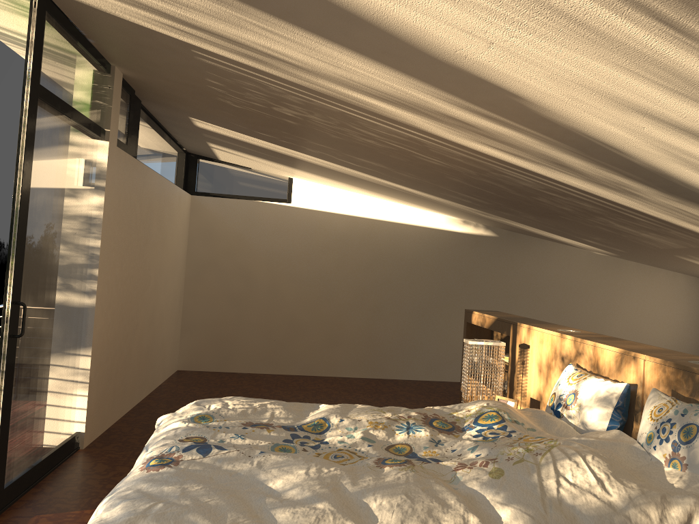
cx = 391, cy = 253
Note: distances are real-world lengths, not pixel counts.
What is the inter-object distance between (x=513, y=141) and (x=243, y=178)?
4214 millimetres

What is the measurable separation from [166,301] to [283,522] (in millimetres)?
4801

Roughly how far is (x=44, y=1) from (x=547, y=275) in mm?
5995

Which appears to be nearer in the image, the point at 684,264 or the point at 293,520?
the point at 293,520

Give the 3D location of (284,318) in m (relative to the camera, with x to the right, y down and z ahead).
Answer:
(-1.23, 0.76, 6.97)

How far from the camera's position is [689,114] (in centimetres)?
260

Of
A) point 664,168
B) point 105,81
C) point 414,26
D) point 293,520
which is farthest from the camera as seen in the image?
point 105,81

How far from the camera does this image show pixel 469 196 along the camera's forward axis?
571cm

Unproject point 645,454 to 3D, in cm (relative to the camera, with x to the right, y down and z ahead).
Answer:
(89, 71, 211)

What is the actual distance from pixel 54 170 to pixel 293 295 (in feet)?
13.1

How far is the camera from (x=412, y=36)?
8.04 ft

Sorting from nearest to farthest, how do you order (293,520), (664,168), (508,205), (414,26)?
(293,520)
(414,26)
(664,168)
(508,205)

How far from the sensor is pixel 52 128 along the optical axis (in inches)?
123

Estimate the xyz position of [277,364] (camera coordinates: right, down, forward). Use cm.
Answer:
(-132, 128, 694)

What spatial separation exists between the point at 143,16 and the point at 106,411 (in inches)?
109

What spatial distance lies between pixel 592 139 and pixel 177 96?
9.55 ft

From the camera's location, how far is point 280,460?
2.01 metres

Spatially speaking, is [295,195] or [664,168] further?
[295,195]

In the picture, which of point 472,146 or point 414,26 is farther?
point 472,146

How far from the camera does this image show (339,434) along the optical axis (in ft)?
8.08

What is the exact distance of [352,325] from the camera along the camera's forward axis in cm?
708

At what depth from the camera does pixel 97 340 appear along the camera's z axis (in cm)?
395

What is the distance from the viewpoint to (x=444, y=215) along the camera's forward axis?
23.9ft
